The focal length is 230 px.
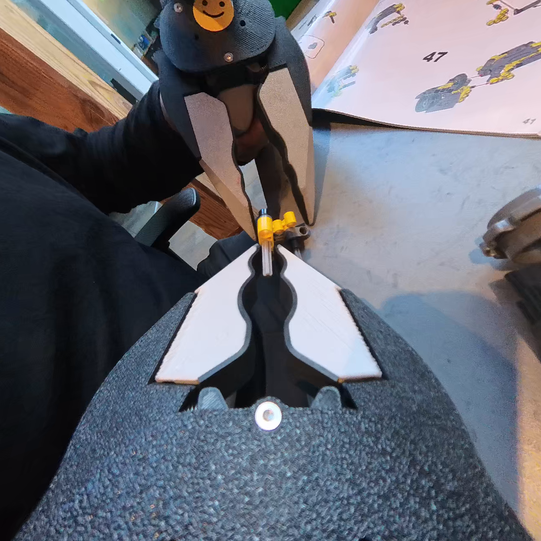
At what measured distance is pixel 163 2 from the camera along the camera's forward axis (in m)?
0.147

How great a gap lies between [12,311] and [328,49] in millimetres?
340

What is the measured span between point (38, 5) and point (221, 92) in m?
4.764

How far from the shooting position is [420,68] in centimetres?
15.3

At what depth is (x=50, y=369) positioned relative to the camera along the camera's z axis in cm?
15.8

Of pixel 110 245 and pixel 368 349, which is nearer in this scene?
pixel 368 349

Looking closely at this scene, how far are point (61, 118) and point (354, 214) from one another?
888 millimetres

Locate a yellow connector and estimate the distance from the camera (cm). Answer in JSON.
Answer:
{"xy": [265, 230], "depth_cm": 13.2}

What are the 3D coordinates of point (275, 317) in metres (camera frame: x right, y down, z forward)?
(0.003, 0.033, 0.160)

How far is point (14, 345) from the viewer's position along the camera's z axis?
0.151 metres

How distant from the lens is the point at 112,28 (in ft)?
12.451

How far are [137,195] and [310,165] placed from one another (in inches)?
11.25

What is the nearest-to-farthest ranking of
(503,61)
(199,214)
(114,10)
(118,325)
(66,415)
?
(503,61), (66,415), (118,325), (199,214), (114,10)

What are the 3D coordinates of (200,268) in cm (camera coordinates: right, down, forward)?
(-14.2, -0.5, 45.9)

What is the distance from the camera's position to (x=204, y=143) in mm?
148

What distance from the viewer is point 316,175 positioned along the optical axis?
18.4 centimetres

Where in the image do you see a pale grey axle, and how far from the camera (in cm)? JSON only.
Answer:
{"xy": [267, 260], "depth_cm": 11.5}

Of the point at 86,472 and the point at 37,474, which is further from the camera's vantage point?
the point at 37,474

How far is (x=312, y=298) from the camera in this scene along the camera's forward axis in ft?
0.302

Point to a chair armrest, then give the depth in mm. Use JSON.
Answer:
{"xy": [175, 210], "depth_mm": 407}
